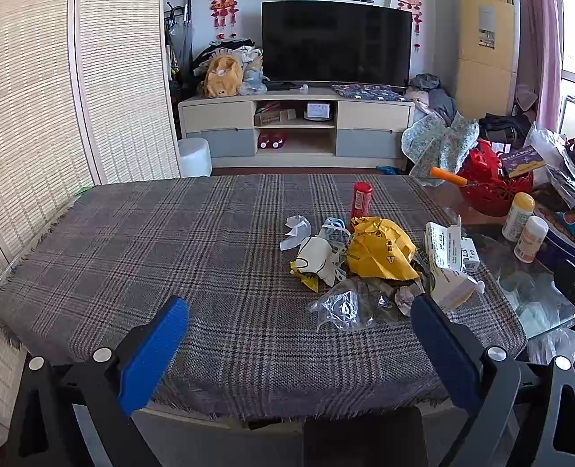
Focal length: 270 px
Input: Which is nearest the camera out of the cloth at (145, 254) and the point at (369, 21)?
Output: the cloth at (145, 254)
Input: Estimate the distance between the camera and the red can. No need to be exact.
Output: 17 inches
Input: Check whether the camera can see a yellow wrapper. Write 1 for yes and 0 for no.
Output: 1
